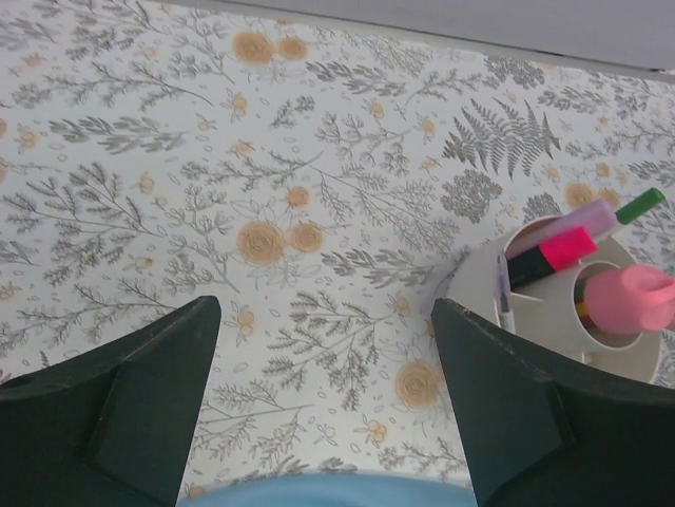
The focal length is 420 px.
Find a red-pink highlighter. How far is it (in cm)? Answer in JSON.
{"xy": [569, 248], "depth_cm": 29.6}
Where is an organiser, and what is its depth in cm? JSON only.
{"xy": [475, 290], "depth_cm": 31.5}
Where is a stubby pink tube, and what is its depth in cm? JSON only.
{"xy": [630, 299], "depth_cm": 25.4}
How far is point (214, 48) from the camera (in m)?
0.399
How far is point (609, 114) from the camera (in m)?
0.506
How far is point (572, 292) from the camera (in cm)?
27.7
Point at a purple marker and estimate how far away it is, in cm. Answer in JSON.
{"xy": [580, 224], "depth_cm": 29.6}
